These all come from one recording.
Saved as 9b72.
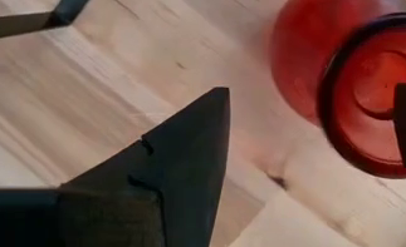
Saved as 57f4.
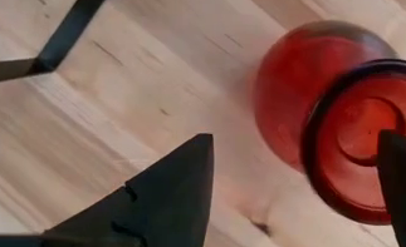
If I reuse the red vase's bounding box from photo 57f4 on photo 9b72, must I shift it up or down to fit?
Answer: Up
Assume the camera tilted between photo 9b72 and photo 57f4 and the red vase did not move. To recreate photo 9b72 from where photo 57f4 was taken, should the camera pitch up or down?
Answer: Down
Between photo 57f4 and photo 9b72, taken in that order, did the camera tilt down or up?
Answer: Down
